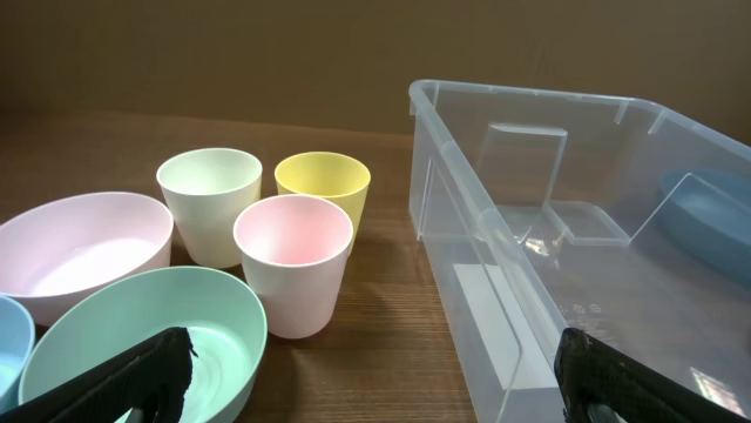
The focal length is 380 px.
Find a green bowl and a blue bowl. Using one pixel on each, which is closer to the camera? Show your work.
Green bowl: at (196, 299), depth ≈ 26.2 cm
Blue bowl: at (705, 215), depth ≈ 34.0 cm
Depths: 26.2 < 34.0
Closer to the camera: green bowl
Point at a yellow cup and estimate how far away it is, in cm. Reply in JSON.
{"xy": [319, 174], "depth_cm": 34.1}
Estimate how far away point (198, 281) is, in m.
0.257
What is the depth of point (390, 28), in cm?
52.0
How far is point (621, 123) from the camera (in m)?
0.416
